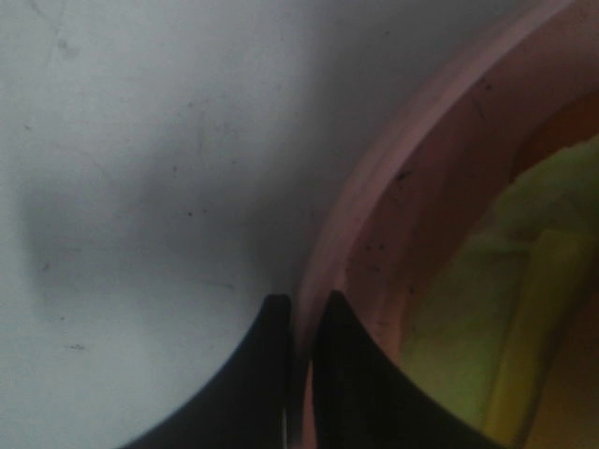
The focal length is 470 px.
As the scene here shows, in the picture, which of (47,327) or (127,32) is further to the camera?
(47,327)

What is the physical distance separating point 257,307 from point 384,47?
7.4cm

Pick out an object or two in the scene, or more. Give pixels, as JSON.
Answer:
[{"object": "sandwich", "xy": [511, 310]}]

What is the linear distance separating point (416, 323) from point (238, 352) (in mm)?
53

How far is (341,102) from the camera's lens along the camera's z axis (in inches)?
4.37

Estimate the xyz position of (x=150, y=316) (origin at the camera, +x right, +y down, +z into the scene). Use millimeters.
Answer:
(-40, 29, 125)

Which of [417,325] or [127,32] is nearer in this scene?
[127,32]

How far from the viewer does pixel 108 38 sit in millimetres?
99

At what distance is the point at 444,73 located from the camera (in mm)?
110

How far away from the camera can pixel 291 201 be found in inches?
4.66

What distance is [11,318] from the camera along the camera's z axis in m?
0.119

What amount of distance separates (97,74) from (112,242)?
4.0cm

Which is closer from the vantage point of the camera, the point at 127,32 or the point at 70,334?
the point at 127,32

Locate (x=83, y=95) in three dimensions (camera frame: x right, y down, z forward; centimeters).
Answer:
(-4.7, -2.4, 10.2)

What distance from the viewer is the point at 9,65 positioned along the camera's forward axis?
98mm

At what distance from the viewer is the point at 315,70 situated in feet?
0.353

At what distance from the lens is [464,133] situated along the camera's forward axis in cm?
11.0

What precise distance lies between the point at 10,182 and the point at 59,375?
55 millimetres
